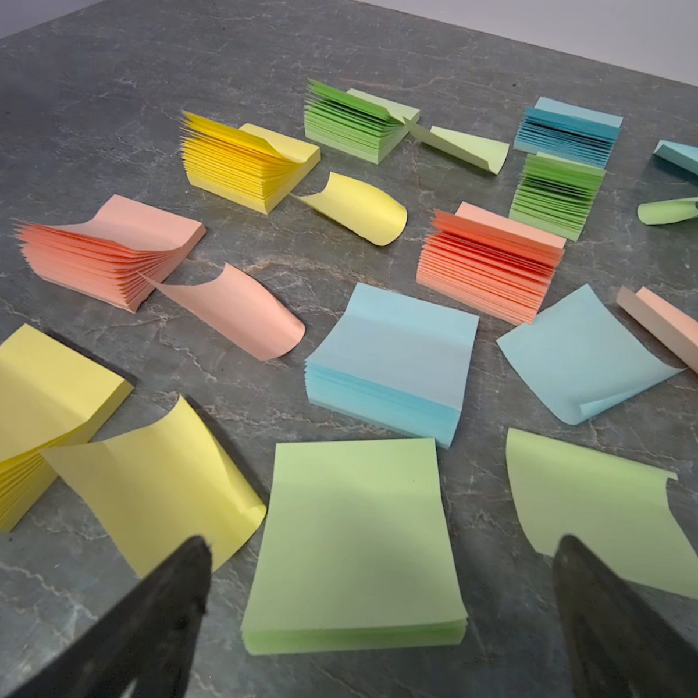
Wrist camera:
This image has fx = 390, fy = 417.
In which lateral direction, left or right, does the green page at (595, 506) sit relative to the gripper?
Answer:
For the green page at (595, 506), it's right.
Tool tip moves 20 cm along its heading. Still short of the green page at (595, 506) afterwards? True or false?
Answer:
False
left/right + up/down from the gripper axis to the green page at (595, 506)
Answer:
Go 9.8 cm right and 5.5 cm down.
